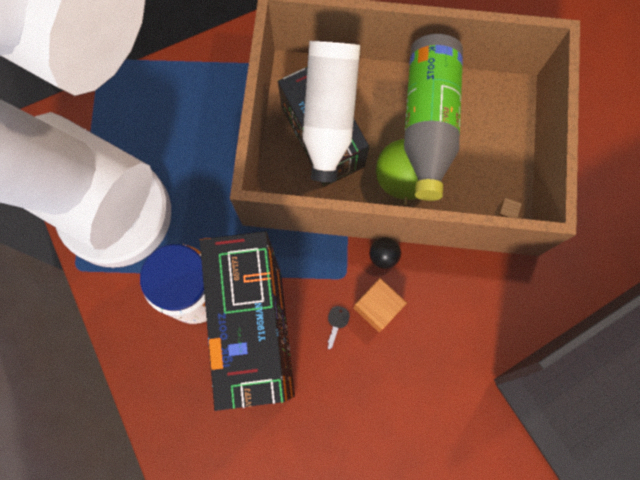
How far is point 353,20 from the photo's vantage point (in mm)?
778

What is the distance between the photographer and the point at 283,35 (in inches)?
32.64

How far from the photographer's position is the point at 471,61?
84.3 centimetres

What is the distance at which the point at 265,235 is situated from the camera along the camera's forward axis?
583 mm

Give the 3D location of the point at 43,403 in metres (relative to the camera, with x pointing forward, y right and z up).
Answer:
(1.108, -0.482, -0.285)

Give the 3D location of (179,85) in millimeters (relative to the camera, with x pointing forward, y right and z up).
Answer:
(860, -190, 209)

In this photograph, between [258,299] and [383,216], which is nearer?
[258,299]

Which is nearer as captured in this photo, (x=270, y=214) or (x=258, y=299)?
(x=258, y=299)

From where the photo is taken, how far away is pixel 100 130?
2.776ft

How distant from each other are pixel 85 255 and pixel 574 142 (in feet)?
1.931

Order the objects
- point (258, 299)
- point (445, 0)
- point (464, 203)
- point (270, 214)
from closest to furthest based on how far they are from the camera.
1. point (258, 299)
2. point (270, 214)
3. point (464, 203)
4. point (445, 0)

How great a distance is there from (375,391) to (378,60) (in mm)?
438

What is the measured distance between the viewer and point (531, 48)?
2.614 feet

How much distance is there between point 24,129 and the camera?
510 millimetres

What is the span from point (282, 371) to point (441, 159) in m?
0.296

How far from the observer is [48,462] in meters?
1.028

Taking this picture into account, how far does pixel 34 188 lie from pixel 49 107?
35.8 centimetres
